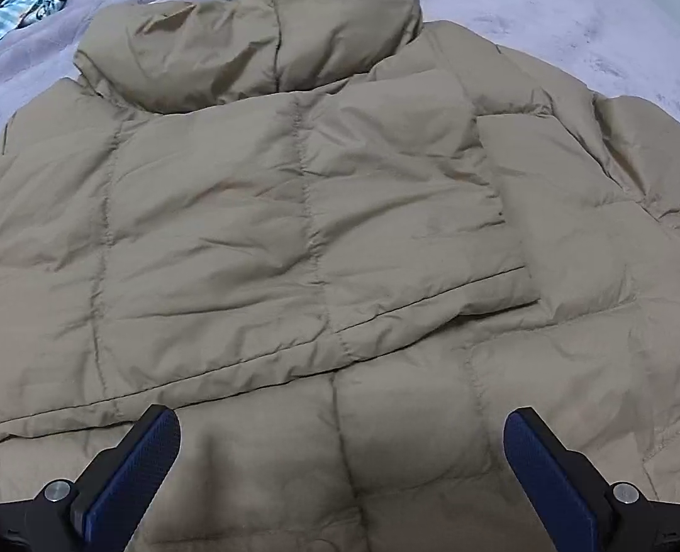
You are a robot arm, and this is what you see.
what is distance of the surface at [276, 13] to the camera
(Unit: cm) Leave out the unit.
19.6
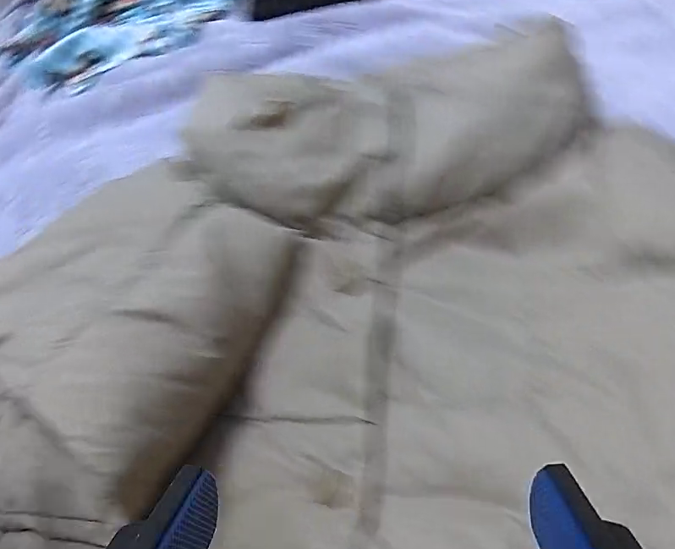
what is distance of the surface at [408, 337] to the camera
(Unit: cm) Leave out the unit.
21.2
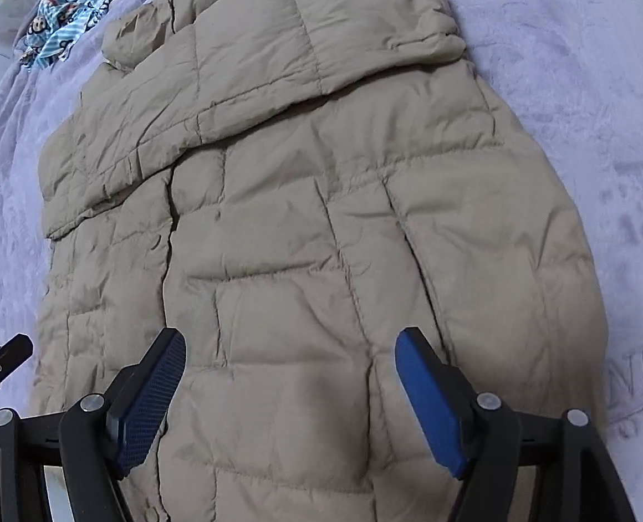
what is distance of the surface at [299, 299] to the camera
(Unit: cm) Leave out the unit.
18.3
